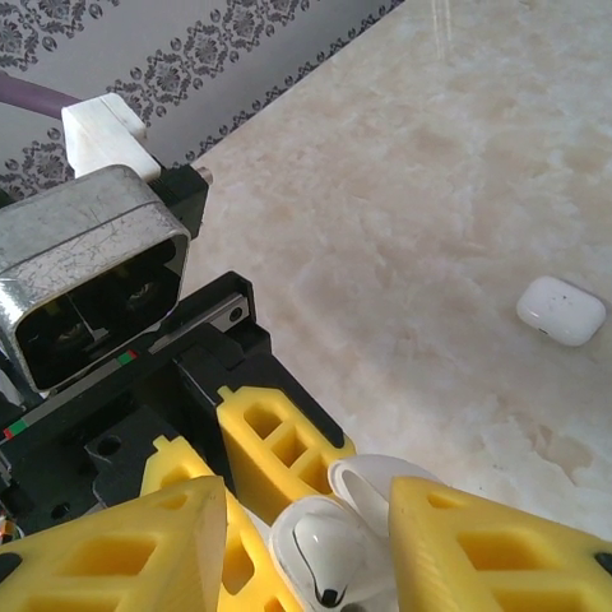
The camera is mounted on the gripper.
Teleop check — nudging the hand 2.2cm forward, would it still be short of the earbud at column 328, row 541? Nope
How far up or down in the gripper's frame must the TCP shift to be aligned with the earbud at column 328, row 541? 2.3cm down
